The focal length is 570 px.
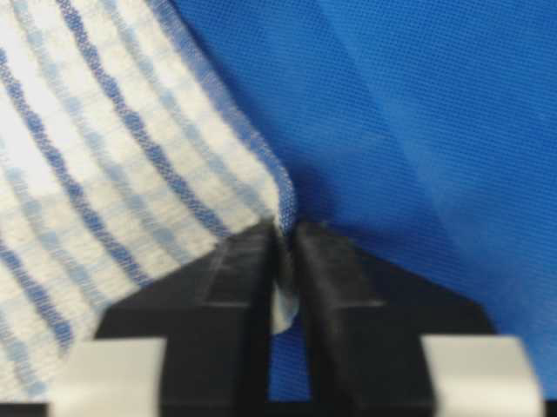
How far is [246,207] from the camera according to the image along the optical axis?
6.34 inches

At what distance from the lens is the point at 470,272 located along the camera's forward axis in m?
0.150

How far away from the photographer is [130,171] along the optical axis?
0.162 meters

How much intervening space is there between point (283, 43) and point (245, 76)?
0.046 ft

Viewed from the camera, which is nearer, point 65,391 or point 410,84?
point 65,391

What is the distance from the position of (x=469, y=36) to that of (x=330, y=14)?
0.038 m

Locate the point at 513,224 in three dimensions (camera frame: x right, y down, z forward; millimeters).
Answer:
(63, 2, 149)

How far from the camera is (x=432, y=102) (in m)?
0.152

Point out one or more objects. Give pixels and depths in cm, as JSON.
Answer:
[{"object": "towel", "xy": [104, 156], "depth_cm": 16.2}]

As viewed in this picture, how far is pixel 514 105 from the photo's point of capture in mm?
151

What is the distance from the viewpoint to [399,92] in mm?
153

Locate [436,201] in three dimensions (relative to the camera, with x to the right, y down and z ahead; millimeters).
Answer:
(43, -4, 152)

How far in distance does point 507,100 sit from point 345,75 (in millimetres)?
44

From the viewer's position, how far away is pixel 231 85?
156 mm

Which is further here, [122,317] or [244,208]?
[244,208]

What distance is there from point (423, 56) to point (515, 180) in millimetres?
41

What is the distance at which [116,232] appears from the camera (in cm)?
16.0
